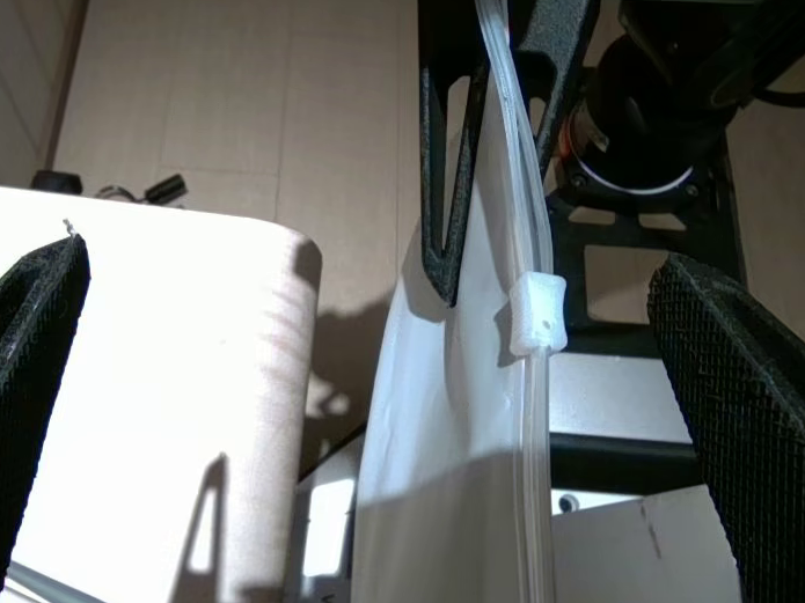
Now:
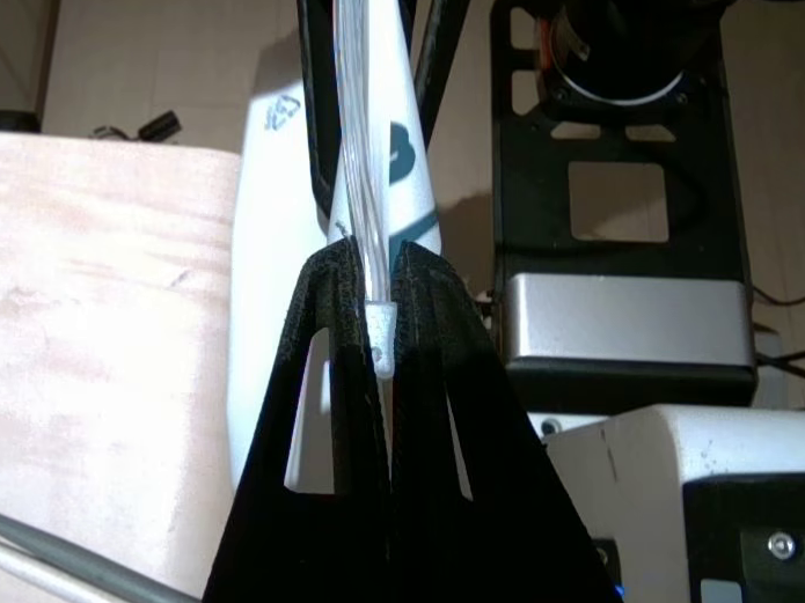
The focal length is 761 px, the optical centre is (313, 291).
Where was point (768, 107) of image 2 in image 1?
[753, 198]
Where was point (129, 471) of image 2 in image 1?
[166, 532]
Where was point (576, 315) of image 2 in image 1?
[592, 393]
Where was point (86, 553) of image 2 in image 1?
out of view
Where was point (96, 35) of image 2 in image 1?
[108, 98]
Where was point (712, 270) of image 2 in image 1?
hidden
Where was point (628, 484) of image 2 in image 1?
[673, 561]
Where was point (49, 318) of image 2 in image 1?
[92, 376]
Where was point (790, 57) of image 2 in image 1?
[773, 152]
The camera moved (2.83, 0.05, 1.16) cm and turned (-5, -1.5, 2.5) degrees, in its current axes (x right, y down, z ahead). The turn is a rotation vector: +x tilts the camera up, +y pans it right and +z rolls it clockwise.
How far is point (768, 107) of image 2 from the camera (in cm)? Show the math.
Same point in image 1: (753, 198)
Lens distortion: small
With the camera's turn undone = (753, 198) rotated by (5, 1.5, -2.5) degrees = (781, 107)
Shift in x = 781 - 768 = 13 px
Pixels from centre = 781 - 313 = 468 px
Depth = (focal length * move right - pixels from centre * move ahead) / shift = (761 * 2.83 - 468 * 1.16) / 13 = (2153.63 - 542.88) / 13 = 1610.75 / 13 = 123.9 cm
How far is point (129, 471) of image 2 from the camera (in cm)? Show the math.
Same point in image 1: (166, 532)
Lens distortion: small
With the camera's turn undone = (166, 532) rotated by (5, 1.5, -2.5) degrees = (199, 465)
Shift in x = 199 - 129 = 70 px
Pixels from centre = 199 - 313 = -114 px
Depth = (focal length * move right - pixels from centre * move ahead) / shift = (761 * 2.83 - (-114) * 1.16) / 70 = (2153.63 - (-132.24)) / 70 = 2285.87 / 70 = 32.7 cm
